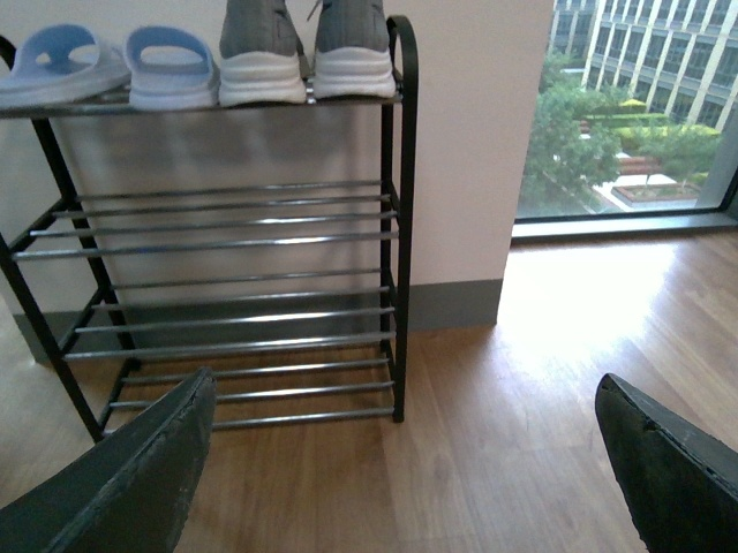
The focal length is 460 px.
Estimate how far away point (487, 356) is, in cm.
86.6
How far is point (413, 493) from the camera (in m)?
0.636
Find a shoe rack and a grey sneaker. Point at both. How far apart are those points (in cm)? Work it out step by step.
Shoe rack: pixel (373, 350), depth: about 89.3 cm
Grey sneaker: pixel (260, 43), depth: about 42.1 cm
Gap across the image: about 37.1 cm
Depth gap = 89.3 - 42.1 = 47.2 cm
Straight-line distance = sqrt(gap across the image^2 + depth gap^2) = sqrt(37.1^2 + 47.2^2) = 60.0 cm
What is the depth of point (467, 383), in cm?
80.8
